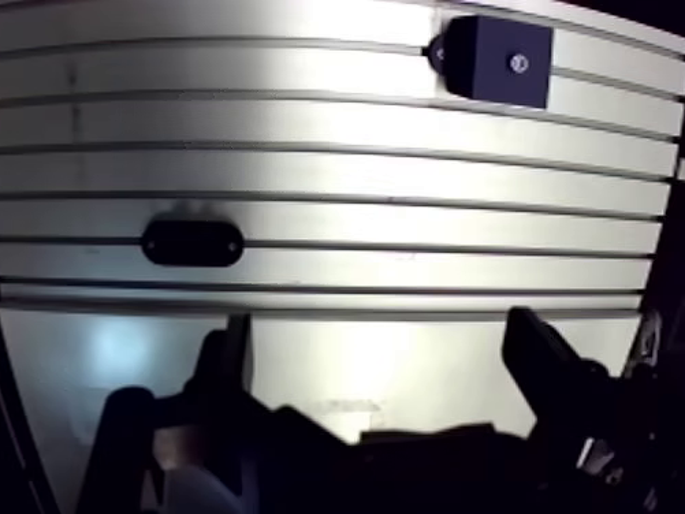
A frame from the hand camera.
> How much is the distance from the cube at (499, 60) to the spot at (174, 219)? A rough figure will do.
34 cm
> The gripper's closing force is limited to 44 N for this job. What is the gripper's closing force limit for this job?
The closing force limit is 44 N.
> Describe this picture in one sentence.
A dark two-fingered gripper is seen over a pale, grooved metal surface that holds a dark block-shaped object and a black rounded piece.
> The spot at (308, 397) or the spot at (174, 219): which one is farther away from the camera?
the spot at (308, 397)
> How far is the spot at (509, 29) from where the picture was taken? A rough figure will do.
40 cm
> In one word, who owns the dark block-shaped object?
Unknown
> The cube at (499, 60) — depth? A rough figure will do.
41 cm
